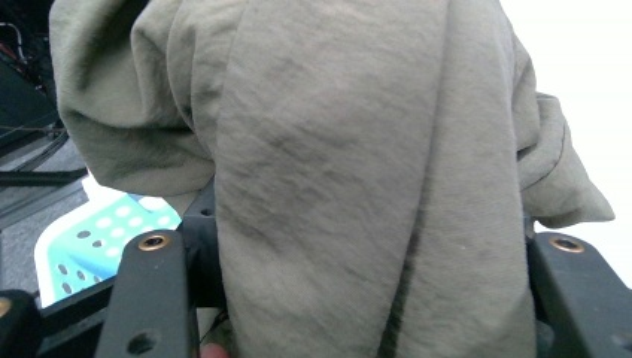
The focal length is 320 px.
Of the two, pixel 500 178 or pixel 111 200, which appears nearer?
pixel 500 178

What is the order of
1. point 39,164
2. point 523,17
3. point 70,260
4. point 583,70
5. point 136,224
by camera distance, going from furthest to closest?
point 39,164 → point 523,17 → point 583,70 → point 136,224 → point 70,260

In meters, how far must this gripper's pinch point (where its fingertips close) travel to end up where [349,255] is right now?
0.054

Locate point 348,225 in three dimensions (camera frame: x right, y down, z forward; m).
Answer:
(0.006, 0.009, 0.061)

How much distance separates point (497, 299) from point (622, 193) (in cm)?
30.6

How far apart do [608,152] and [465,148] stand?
0.330 meters

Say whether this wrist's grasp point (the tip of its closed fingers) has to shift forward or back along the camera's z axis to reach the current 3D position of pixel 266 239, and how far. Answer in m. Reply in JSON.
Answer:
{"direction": "back", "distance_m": 0.047}

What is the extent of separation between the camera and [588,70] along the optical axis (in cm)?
34.4

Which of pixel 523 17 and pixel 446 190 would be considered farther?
pixel 523 17

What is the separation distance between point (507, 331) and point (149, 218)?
26.8cm

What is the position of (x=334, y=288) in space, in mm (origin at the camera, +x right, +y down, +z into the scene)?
(3, 21, 61)

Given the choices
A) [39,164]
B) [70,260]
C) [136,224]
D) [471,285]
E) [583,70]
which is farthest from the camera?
[39,164]

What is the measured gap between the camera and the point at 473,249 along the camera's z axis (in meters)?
0.061

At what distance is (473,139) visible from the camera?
0.202 ft

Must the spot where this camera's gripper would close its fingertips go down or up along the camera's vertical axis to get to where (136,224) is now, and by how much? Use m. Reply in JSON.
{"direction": "down", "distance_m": 0.029}

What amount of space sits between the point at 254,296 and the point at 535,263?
6.2 centimetres

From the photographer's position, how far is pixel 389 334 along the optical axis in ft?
0.215

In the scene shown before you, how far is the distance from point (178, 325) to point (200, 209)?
0.037 meters

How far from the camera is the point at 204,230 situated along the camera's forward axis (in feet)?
0.269

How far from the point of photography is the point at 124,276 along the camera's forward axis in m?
0.065

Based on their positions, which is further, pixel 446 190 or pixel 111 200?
pixel 111 200

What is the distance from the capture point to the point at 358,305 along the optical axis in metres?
0.061

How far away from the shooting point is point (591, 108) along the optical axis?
319mm

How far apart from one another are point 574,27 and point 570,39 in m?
0.024

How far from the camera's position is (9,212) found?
1.050 meters

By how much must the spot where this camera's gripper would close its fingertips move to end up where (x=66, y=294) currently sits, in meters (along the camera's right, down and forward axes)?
(-0.164, 0.064, 0.085)

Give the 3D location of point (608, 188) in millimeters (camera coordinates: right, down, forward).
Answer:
(249, 8, 273)
